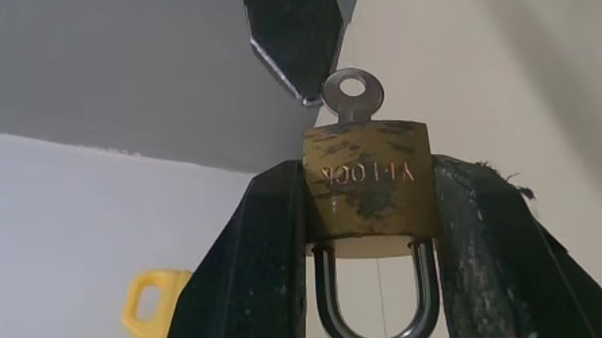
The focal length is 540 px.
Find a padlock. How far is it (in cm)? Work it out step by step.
Position in the image: (368, 168)
Edges: (314, 218), (437, 212)
Size in pixels = sqrt((437 - 314)^2 + (218 - 212)^2) = 123 px
Real size: about 2.1 cm
Distance = focal length * real size / size in pixels = 540 * 2.1 / 123 = 9.2 cm
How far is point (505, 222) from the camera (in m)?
0.070
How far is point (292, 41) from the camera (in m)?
0.135
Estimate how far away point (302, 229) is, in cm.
8.0
